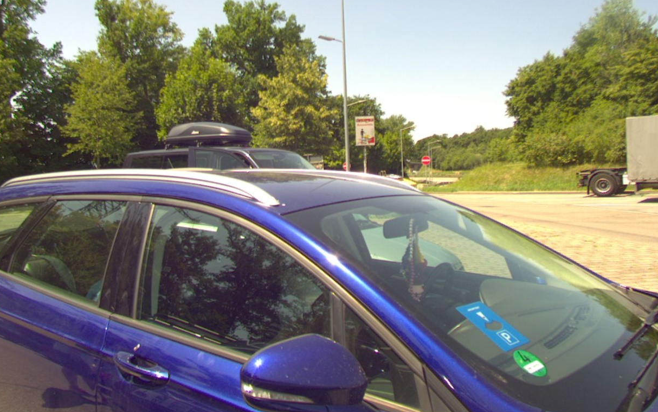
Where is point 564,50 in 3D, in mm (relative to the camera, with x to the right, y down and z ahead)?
(21258, -13860, 51523)

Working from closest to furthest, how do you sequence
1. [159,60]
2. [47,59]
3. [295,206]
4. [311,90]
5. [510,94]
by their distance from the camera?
[295,206], [311,90], [47,59], [159,60], [510,94]

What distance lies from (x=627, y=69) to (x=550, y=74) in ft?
23.4

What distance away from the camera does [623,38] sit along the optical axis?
4542cm

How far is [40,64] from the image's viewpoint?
1477 inches

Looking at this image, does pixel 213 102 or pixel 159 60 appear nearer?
pixel 213 102

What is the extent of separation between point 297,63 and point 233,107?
11350 millimetres

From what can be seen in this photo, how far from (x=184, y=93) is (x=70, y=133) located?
926 centimetres

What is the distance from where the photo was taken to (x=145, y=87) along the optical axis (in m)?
43.6

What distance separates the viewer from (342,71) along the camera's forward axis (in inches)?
1066

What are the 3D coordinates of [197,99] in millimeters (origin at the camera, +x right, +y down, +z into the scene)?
(-8409, -6582, 33245)

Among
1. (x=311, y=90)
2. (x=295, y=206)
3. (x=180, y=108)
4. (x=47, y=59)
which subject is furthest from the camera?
(x=47, y=59)

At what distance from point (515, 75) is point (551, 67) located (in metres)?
3.61

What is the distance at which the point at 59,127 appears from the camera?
35.3m

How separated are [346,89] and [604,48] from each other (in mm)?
28609

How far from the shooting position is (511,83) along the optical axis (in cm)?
5296

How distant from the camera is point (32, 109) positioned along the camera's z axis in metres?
36.0

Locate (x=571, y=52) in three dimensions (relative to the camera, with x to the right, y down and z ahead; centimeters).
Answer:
(2521, -1585, 5963)

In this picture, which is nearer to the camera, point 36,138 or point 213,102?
point 213,102

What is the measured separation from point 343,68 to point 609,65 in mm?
28569

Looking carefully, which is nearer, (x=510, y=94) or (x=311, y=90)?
(x=311, y=90)

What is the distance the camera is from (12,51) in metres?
33.7

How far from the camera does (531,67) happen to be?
2038 inches
